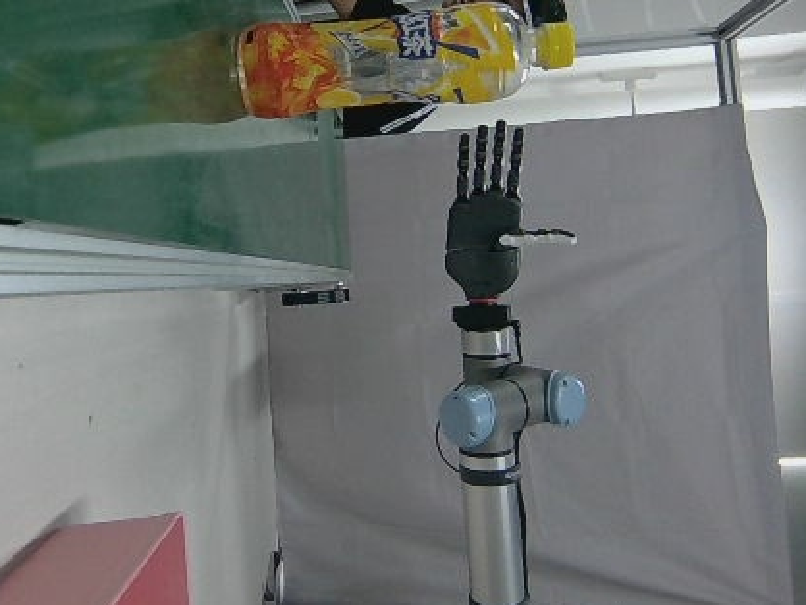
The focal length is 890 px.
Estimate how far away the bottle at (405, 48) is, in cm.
59.3
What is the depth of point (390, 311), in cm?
173.7
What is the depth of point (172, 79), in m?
0.415
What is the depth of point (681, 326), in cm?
164.9
